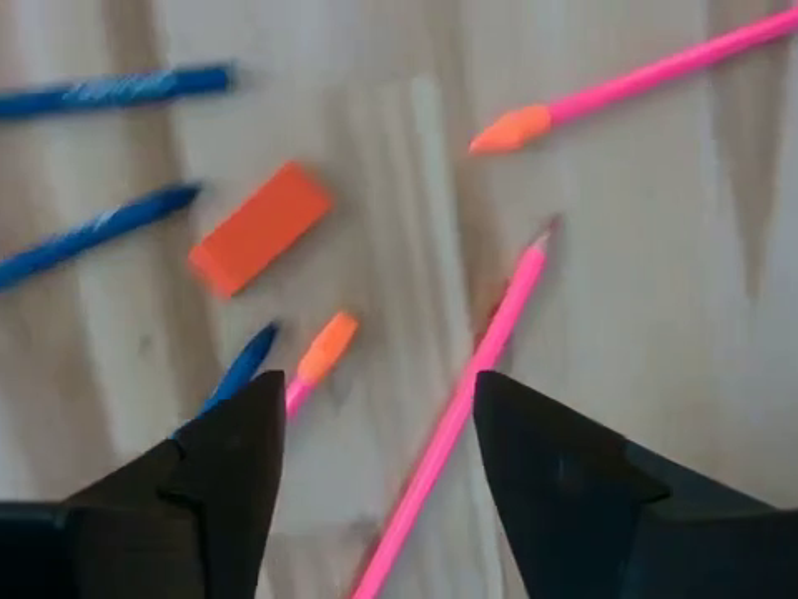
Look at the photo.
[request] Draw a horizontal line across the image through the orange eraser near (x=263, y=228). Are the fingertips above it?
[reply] no
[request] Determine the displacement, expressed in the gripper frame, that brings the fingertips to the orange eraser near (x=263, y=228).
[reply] 3.7 cm to the left / 1.7 cm up / 8.5 cm forward
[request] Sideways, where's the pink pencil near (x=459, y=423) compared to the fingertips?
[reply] 3.3 cm to the right
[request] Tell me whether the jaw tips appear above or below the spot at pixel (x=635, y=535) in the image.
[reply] above
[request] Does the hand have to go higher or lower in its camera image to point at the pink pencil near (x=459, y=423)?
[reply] down
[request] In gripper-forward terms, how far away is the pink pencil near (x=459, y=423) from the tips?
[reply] 7.5 cm
